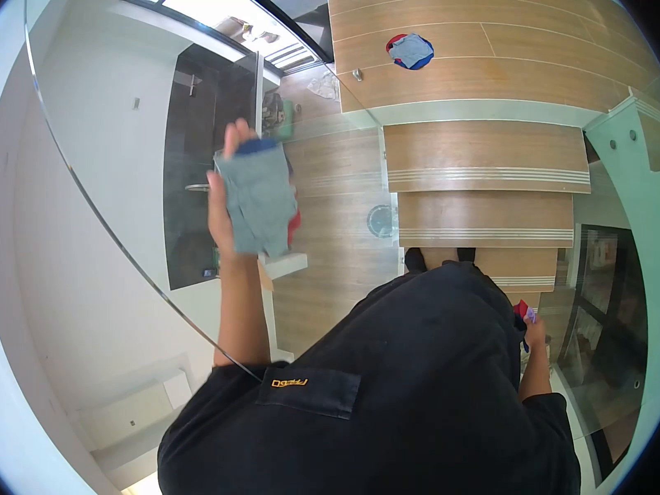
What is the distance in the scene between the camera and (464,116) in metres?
0.767

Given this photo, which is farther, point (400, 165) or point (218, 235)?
point (400, 165)

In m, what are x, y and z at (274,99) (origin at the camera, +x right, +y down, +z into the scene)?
(-0.564, -1.572, 2.328)

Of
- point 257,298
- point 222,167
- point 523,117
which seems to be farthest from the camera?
point 523,117

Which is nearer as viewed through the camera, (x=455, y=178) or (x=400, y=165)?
(x=455, y=178)

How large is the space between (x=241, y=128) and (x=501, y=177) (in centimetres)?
88.1

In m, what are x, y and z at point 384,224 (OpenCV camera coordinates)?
(0.477, -0.200, 2.202)

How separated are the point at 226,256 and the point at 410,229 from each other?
1.003m

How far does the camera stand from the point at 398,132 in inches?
35.29

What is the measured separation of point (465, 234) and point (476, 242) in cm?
6.8

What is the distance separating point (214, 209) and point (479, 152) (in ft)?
2.988

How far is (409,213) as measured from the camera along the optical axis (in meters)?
1.118

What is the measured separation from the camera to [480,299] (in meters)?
0.369

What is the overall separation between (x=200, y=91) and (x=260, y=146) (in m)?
2.496

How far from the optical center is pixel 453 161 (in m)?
0.824

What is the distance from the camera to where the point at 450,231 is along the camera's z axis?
103.6 centimetres

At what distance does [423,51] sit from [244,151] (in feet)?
2.509

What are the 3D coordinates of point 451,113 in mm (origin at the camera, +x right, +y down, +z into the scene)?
(464, -495, 780)

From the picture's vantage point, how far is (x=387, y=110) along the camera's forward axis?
0.869m

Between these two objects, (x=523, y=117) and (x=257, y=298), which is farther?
(x=523, y=117)

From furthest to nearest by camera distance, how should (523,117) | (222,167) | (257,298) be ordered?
1. (523,117)
2. (257,298)
3. (222,167)

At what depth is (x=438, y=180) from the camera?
2.830 feet

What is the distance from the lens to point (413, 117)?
84.6cm
